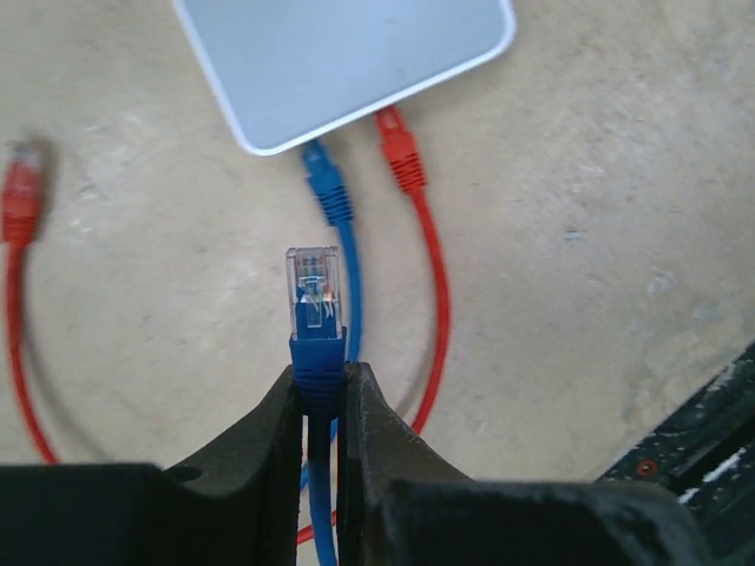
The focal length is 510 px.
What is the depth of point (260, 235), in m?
0.213
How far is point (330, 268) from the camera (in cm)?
11.6
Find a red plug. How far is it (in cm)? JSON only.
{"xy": [21, 195], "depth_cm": 19.9}
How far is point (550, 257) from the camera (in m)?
0.214
